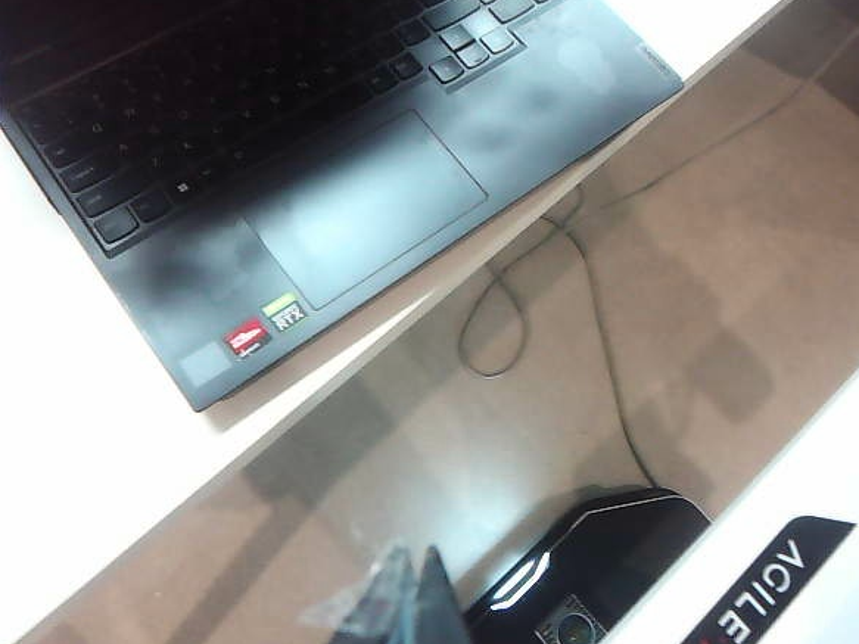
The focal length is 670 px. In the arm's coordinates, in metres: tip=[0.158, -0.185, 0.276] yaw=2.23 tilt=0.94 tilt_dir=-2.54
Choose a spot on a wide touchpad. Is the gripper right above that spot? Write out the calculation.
Wide touchpad: at (354, 210)
Spot straight below the gripper: (411, 597)
Error right in the image ≈ -0.047 m
Error up in the image ≈ 0.200 m
Image right, in the arm's axes = (cos(yaw), sin(yaw)) = (cos(2.23), sin(2.23)) = (-0.612, 0.790)
Image up, in the arm's axes = (-sin(yaw), cos(yaw)) = (-0.790, -0.612)
Move = error right × image right + error up × image up = -0.047 × (-0.612, 0.790) + 0.200 × (-0.790, -0.612) = (-0.129, -0.160) m
New position = tip + move = (0.158, -0.185) + (-0.129, -0.160) = (0.029, -0.345) m
Distance to move = √((-0.129)² + (-0.160)²) = 0.206 m
Lined up (within 0.02 m)? 0.206 ≥ 0.02, so no
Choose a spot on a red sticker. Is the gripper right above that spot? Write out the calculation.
Red sticker: at (249, 338)
Spot straight below the gripper: (411, 597)
Error right in the image ≈ -0.092 m
Error up in the image ≈ 0.119 m
Image right, in the arm's axes = (cos(yaw), sin(yaw)) = (cos(2.23), sin(2.23)) = (-0.612, 0.790)
Image up, in the arm's axes = (-sin(yaw), cos(yaw)) = (-0.790, -0.612)
Move = error right × image right + error up × image up = -0.092 × (-0.612, 0.790) + 0.119 × (-0.790, -0.612) = (-0.038, -0.146) m
New position = tip + move = (0.158, -0.185) + (-0.038, -0.146) = (0.120, -0.331) m
Distance to move = √((-0.038)² + (-0.146)²) = 0.151 m
Lined up (within 0.02 m)? 0.151 ≥ 0.02, so no
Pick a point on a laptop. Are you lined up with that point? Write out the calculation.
Laptop: at (261, 128)
Spot straight below the gripper: (411, 597)
Error right in the image ≈ -0.106 m
Error up in the image ≈ 0.247 m
Image right, in the arm's axes = (cos(yaw), sin(yaw)) = (cos(2.23), sin(2.23)) = (-0.612, 0.790)
Image up, in the arm's axes = (-sin(yaw), cos(yaw)) = (-0.790, -0.612)
Move = error right × image right + error up × image up = -0.106 × (-0.612, 0.790) + 0.247 × (-0.790, -0.612) = (-0.130, -0.235) m
New position = tip + move = (0.158, -0.185) + (-0.130, -0.235) = (0.028, -0.420) m
Distance to move = √((-0.130)² + (-0.235)²) = 0.269 m
Lined up (within 0.02 m)? 0.269 ≥ 0.02, so no
